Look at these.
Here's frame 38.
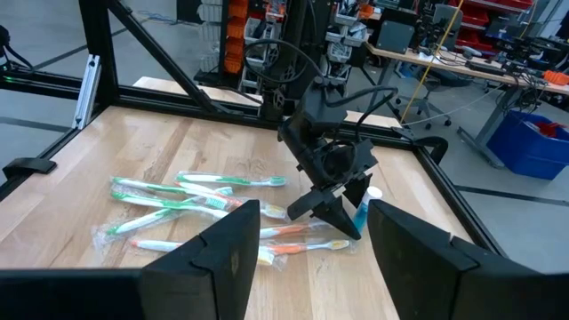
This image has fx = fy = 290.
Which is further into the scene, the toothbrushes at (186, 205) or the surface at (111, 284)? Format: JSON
{"estimate": "toothbrushes at (186, 205)"}
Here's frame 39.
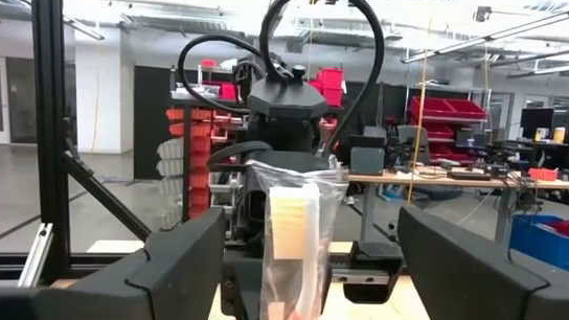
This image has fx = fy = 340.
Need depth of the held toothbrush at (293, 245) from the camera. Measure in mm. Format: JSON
{"estimate_mm": 116}
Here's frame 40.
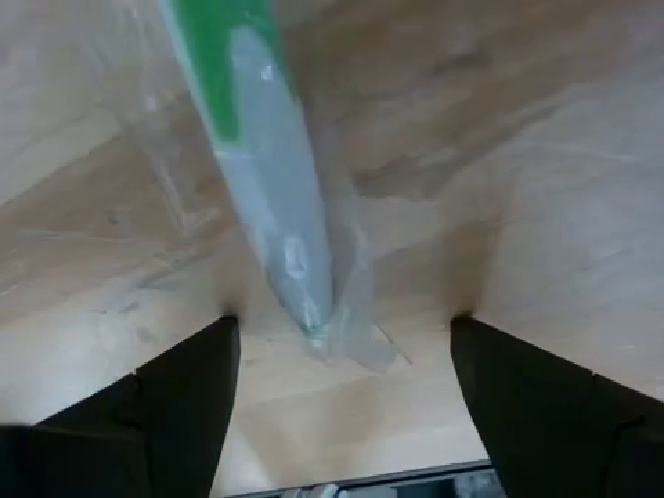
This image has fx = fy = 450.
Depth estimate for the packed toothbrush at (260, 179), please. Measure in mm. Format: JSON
{"estimate_mm": 75}
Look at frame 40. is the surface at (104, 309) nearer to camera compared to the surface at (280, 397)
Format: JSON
{"estimate": true}
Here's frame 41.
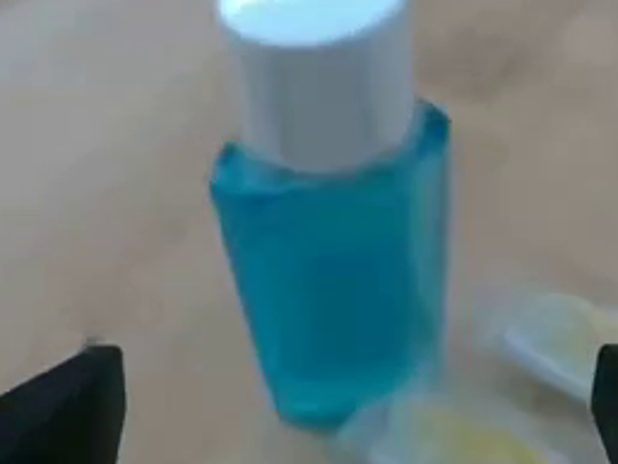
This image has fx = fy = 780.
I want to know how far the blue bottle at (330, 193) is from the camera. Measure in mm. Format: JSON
{"estimate_mm": 98}
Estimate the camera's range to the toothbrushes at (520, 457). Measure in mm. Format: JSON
{"estimate_mm": 141}
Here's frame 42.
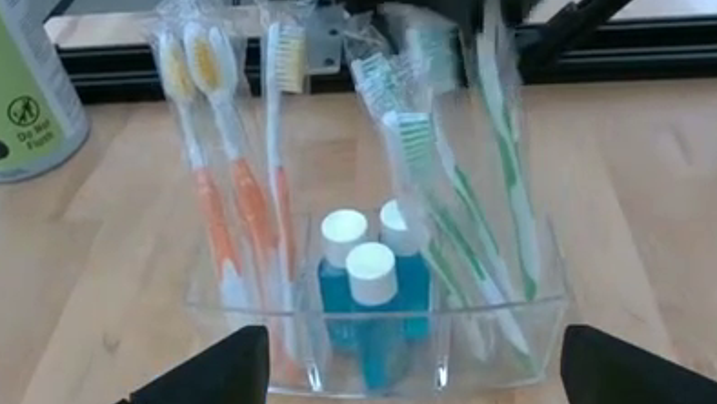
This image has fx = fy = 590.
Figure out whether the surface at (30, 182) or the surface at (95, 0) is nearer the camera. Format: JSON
{"estimate": "surface at (30, 182)"}
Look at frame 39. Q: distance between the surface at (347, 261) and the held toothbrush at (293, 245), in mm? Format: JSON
{"estimate_mm": 150}
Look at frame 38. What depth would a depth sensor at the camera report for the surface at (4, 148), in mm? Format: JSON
{"estimate_mm": 1618}
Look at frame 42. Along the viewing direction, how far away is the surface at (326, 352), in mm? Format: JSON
{"estimate_mm": 312}
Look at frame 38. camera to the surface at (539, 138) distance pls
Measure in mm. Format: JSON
{"estimate_mm": 2356}
